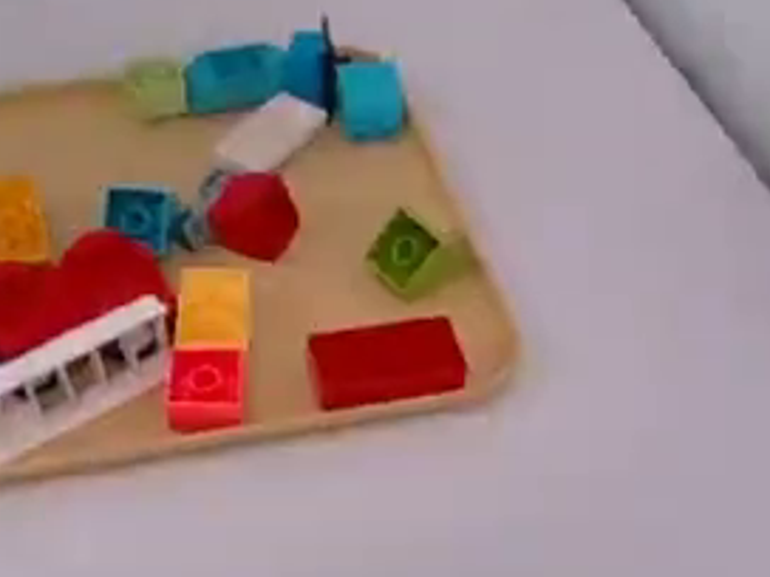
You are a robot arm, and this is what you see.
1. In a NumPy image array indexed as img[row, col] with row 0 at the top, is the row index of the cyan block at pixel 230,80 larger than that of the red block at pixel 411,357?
No
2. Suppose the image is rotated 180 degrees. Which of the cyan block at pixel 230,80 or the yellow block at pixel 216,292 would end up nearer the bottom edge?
The cyan block
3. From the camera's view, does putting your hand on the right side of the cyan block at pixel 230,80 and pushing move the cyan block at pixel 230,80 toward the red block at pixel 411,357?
No
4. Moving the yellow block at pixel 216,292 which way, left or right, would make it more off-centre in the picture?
Left
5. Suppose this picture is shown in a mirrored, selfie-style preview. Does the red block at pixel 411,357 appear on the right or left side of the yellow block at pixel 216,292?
Left
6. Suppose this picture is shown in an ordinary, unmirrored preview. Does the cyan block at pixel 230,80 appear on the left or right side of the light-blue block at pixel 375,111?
Left
